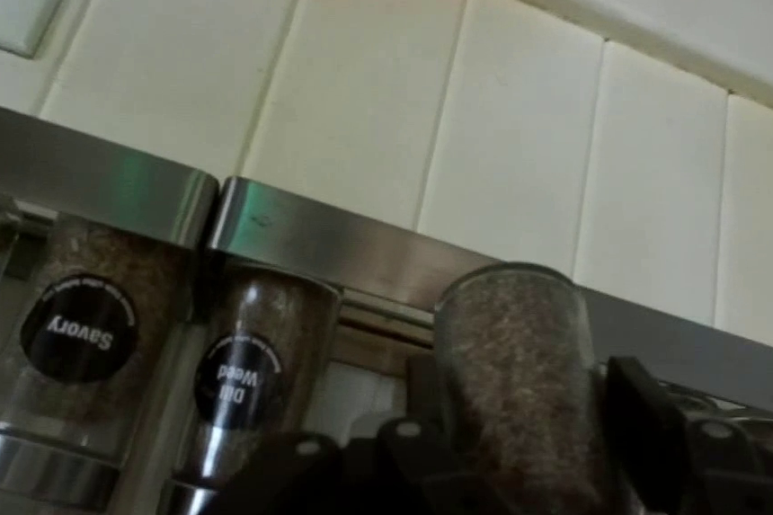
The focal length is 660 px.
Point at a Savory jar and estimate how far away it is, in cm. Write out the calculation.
Pixel: (86, 351)
Edges: (20, 492), (120, 230)
Size in the image = √((120 − 20)² + (492 − 230)²) = 280 px
Real size ≈ 7.6 cm
Distance = focal length × real size ÷ size in the image = 660 × 7.6 ÷ 280 = 17.9 cm
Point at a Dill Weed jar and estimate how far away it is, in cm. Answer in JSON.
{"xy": [250, 377], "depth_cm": 21.4}
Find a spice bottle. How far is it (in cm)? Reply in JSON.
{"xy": [514, 386], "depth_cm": 15.2}
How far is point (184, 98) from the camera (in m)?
0.293
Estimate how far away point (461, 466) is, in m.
0.111
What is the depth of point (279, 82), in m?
0.308
